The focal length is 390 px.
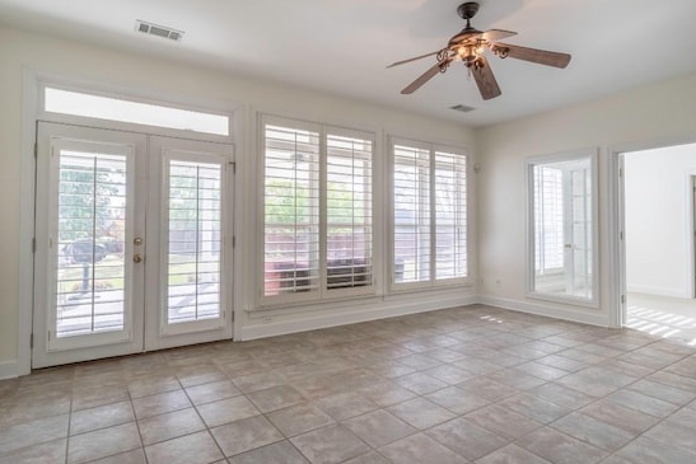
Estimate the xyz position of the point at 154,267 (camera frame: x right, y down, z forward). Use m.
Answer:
(-1.88, 0.34, 3.71)

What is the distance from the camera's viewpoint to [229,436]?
90.5 inches

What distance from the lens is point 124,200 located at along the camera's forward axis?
3512mm

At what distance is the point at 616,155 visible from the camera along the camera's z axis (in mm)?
4888

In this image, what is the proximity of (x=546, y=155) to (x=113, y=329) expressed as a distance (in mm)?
5677

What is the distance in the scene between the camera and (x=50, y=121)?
10.6 ft

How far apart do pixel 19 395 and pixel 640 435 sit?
4.12 m

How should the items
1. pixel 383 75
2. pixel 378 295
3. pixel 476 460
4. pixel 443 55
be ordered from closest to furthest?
pixel 476 460, pixel 443 55, pixel 383 75, pixel 378 295

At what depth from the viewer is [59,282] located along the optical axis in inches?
128

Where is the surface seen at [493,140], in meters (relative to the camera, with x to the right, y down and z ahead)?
(2.30, -1.47, 6.24)

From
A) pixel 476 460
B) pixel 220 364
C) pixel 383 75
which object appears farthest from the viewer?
pixel 383 75

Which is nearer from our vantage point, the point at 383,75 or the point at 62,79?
the point at 62,79

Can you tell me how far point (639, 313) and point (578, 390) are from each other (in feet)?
11.5

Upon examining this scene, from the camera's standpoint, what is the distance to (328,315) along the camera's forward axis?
4.86 m

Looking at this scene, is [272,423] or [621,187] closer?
[272,423]

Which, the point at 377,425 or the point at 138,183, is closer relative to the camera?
the point at 377,425

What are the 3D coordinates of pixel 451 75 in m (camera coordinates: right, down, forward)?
(1.11, -1.70, 4.19)

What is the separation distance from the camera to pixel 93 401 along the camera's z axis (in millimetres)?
2714

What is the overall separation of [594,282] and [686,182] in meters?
3.33

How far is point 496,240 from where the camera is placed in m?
6.21

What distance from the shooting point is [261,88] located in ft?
14.2

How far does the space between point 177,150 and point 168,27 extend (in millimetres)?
1134

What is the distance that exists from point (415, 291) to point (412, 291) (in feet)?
0.18
